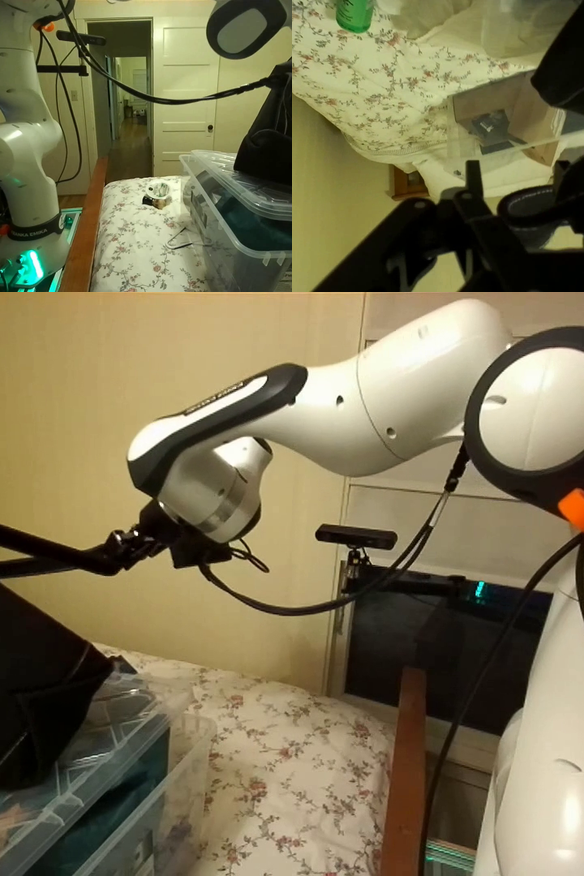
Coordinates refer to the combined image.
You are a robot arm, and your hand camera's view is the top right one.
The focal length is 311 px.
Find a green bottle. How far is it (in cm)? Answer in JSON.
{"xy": [355, 7], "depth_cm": 59.2}
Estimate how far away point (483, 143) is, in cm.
97.4
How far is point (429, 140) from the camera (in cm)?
124.6
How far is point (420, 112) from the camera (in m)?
1.052
